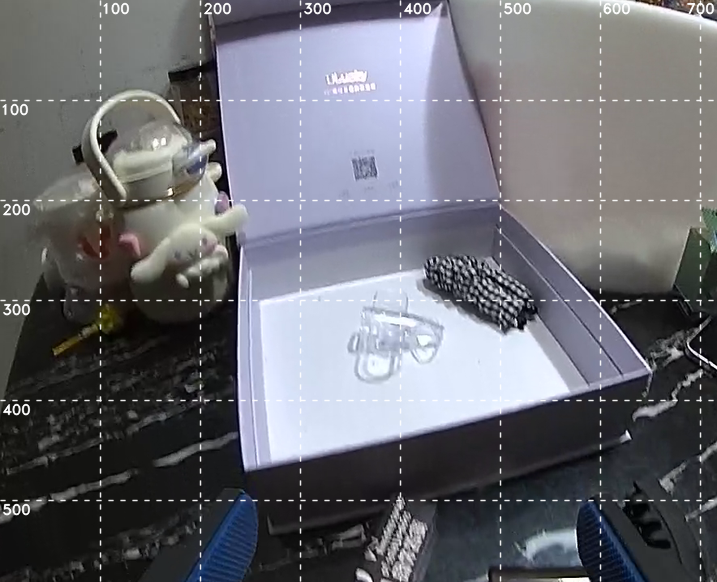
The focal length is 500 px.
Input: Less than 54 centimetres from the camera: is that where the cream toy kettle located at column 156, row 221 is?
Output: Yes
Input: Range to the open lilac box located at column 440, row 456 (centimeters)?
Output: 23.6
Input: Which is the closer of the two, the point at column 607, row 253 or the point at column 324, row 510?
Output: point at column 324, row 510
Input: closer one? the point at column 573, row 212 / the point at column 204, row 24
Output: point at column 573, row 212
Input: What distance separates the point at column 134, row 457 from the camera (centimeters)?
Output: 29.9
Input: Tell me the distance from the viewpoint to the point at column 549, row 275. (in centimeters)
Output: 34.6
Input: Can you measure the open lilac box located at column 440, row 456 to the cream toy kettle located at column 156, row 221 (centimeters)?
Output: 26.1
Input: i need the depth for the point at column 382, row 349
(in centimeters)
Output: 35.5
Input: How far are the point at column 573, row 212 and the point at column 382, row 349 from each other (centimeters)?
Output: 19.4
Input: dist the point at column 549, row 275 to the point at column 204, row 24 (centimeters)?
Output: 48.1
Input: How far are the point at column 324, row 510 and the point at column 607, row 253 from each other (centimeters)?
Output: 30.5
